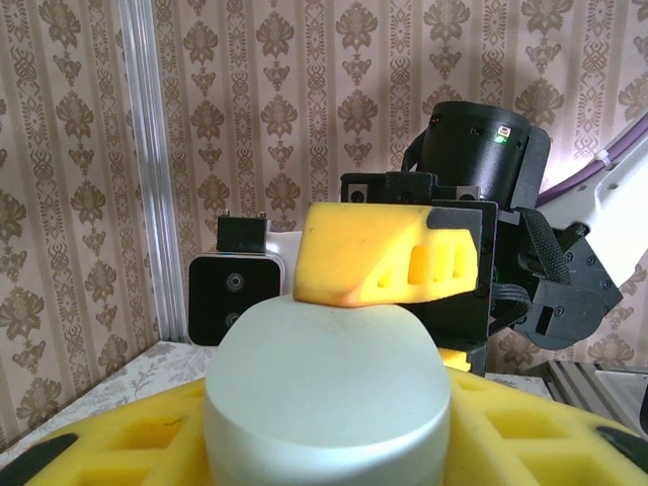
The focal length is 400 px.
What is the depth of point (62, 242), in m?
0.596
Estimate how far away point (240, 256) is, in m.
0.186
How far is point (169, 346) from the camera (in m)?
0.772
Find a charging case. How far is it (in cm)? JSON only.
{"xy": [325, 395], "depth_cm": 5.9}
